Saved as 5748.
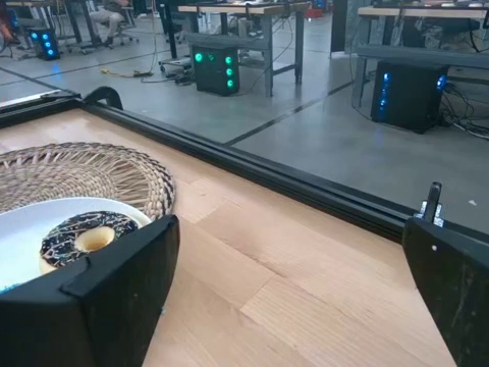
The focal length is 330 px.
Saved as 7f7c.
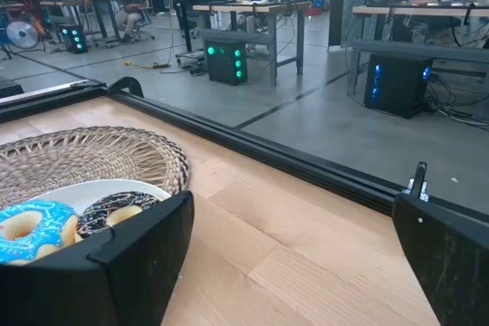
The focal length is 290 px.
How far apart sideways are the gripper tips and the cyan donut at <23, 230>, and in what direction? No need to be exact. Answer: 234mm to the left, approximately.
